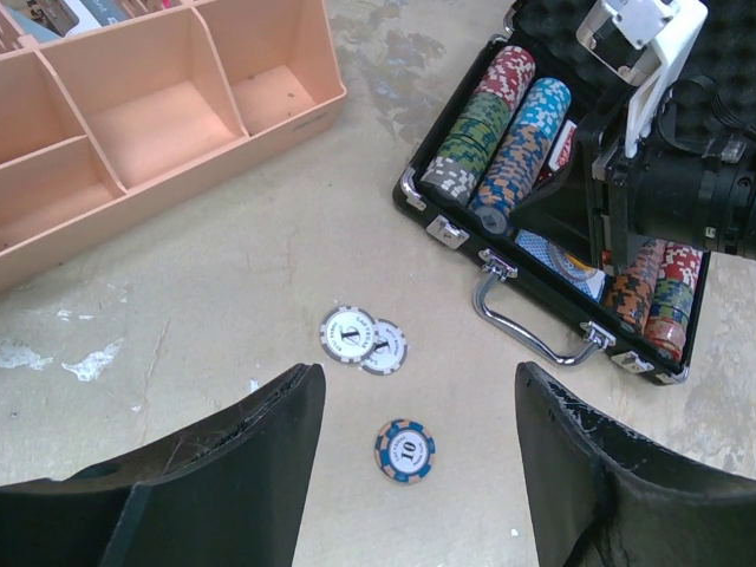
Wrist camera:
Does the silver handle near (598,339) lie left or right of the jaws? Right
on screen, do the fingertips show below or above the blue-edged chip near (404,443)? Above
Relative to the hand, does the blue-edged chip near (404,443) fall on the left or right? Left
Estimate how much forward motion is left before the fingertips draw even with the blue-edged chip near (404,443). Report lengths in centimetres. 7.2 centimetres
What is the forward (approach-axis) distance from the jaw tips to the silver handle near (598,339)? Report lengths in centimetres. 16.6 centimetres
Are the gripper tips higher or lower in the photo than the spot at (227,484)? Higher
